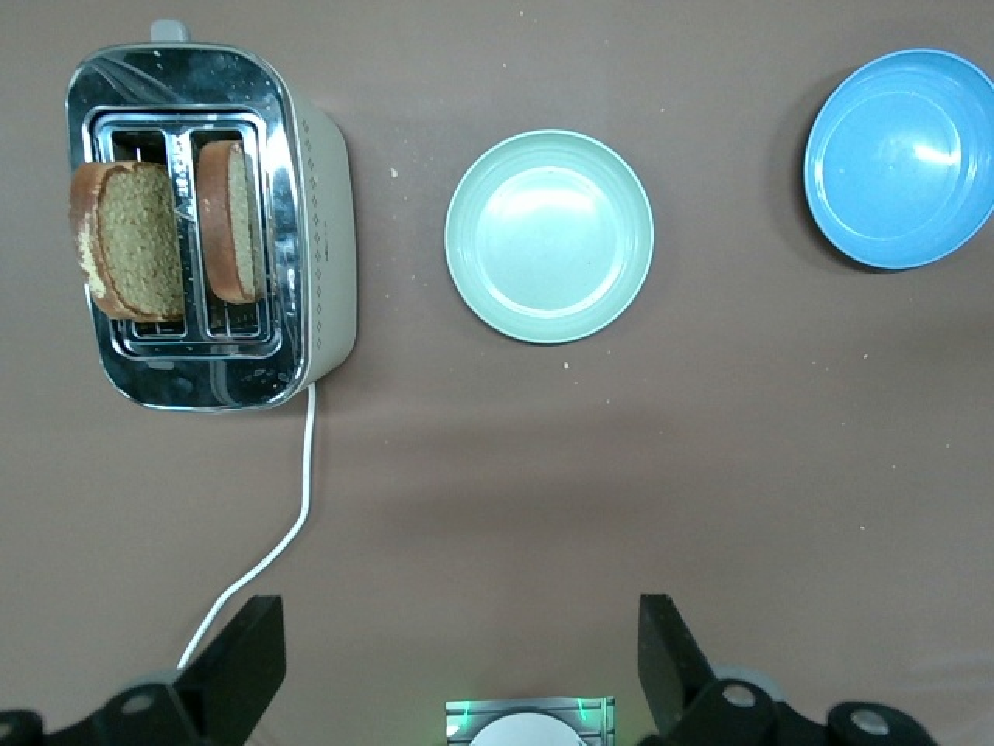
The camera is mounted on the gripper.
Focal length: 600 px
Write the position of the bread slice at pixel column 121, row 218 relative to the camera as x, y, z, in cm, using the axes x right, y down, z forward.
[-24.4, -10.3, 38.2]

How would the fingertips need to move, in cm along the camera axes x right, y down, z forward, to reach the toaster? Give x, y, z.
[-21.5, -24.5, 22.6]

